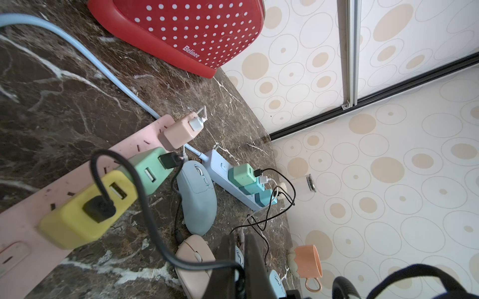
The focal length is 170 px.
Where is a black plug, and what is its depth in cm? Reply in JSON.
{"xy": [100, 209], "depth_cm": 9.3}
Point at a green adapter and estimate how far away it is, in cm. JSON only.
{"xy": [152, 171], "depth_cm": 14.2}
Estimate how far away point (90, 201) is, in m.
0.095
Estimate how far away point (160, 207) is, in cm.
22.2
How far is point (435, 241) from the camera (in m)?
0.550
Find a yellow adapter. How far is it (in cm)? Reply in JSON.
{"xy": [70, 228], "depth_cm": 9.3}
